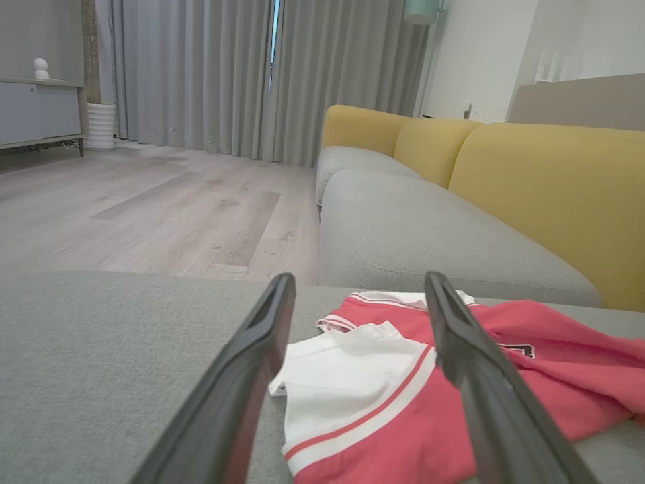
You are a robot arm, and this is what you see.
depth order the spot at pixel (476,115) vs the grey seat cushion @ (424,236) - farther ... the spot at pixel (476,115)
